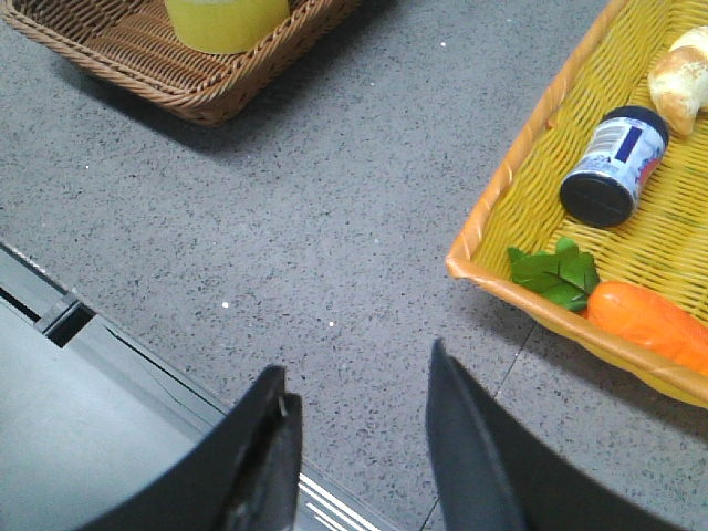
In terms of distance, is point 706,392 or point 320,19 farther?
point 320,19

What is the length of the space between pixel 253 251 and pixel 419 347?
5.36 inches

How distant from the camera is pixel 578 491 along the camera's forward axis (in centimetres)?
6.7

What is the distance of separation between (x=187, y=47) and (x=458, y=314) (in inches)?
13.87

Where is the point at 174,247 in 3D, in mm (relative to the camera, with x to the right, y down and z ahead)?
(-127, -4, 395)

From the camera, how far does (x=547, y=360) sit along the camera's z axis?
33.2cm

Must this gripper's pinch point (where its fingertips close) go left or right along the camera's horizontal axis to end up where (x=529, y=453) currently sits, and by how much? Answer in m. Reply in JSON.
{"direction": "right", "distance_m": 0.022}

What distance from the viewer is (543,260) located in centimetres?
29.5

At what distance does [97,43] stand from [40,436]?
0.938m

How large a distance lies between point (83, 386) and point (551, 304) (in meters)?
1.152

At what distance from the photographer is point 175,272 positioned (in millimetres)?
382

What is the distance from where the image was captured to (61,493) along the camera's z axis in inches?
42.25

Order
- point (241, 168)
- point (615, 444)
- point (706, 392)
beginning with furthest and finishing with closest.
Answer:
1. point (241, 168)
2. point (615, 444)
3. point (706, 392)

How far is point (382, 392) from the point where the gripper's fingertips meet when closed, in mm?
217

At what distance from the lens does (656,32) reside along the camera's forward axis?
451 millimetres

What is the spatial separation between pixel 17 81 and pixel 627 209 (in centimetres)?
52.7

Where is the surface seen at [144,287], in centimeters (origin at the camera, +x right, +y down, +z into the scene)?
(-14.2, 2.4, 37.7)

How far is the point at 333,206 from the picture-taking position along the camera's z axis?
16.07 inches

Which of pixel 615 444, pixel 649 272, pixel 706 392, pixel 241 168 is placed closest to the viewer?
pixel 706 392

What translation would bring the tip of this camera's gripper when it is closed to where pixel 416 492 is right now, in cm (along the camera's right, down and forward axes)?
(3.3, 9.7, 17.9)

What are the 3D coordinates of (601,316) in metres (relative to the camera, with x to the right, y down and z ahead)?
(0.138, 0.035, 0.301)

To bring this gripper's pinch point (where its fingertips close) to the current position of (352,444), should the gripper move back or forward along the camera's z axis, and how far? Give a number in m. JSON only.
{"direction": "forward", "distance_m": 0.194}

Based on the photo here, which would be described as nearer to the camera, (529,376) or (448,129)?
(529,376)

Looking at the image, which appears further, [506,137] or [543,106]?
[506,137]

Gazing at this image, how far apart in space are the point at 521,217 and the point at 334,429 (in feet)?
0.564

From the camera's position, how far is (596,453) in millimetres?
301

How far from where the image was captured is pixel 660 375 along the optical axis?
10.14 inches
